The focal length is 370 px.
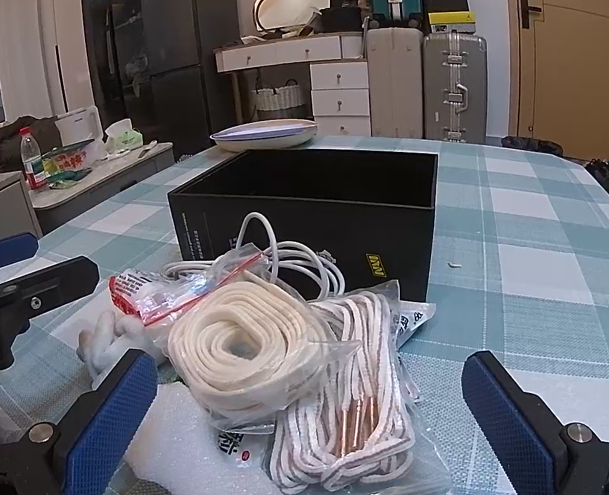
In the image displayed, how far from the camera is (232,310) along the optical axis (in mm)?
171

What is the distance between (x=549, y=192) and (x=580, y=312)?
0.837ft

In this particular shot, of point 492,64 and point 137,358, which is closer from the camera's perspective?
point 137,358

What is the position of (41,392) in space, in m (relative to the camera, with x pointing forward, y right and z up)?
(0.177, -0.166, -0.090)

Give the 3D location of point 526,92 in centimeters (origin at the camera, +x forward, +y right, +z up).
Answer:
(194.6, 143.8, 101.7)

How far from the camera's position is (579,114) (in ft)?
6.034

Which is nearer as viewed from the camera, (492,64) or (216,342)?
(216,342)

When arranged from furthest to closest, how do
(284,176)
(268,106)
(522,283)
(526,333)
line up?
1. (268,106)
2. (284,176)
3. (522,283)
4. (526,333)

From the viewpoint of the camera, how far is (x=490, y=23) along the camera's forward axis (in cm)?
181.2

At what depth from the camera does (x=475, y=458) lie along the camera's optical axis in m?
0.133

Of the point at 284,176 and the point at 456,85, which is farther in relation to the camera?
the point at 456,85

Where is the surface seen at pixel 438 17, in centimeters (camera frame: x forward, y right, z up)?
(164.2, 72.5, 125.8)

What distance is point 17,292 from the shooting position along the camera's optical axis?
0.119 m

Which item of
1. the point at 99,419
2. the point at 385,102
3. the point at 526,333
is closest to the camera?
the point at 99,419

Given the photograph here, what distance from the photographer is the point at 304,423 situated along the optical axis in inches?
5.51

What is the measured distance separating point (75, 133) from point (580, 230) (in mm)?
1619

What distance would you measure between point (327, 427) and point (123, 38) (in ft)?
10.471

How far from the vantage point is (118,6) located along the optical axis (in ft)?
7.345

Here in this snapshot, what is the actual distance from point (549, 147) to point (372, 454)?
56.60 inches

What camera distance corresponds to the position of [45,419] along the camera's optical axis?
15.8 cm

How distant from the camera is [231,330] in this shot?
169 mm

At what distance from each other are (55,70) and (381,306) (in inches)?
154.22

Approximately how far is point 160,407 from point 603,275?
0.326 m
